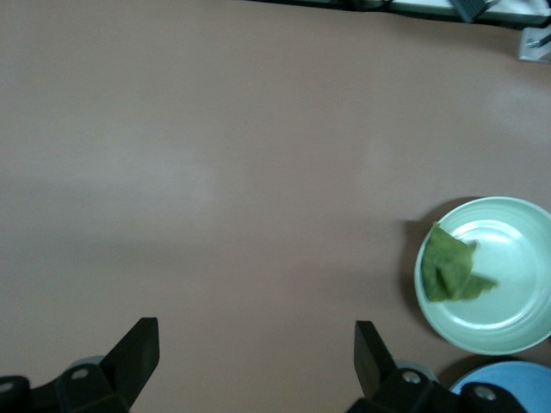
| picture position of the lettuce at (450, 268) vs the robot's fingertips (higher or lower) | higher |
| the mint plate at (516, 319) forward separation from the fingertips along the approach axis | 26.0 cm |
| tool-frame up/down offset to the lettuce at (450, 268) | down 3.1 cm |
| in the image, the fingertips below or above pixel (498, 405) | above |
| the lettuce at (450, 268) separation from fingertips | 33.0 cm |
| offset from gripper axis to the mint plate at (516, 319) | right 32.2 cm; down 10.4 cm |
